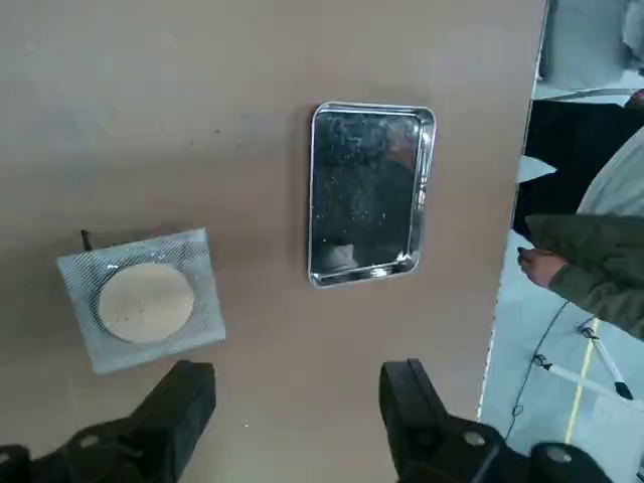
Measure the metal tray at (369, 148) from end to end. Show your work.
True size ≈ 26.4 cm
Endpoints: (366, 279), (374, 104)
Apparent size = √((374 - 366)² + (279 - 104)²) = 175 px
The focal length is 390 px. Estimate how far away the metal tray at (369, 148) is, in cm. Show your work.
Depth = focal length · true size / apparent size = 390 · 26.4 / 175 = 58.8 cm
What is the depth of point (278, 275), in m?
0.565
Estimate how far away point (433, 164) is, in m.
0.628
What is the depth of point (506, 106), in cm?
66.1
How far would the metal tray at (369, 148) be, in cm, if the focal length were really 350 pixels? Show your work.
Depth = focal length · true size / apparent size = 350 · 26.4 / 175 = 52.8 cm
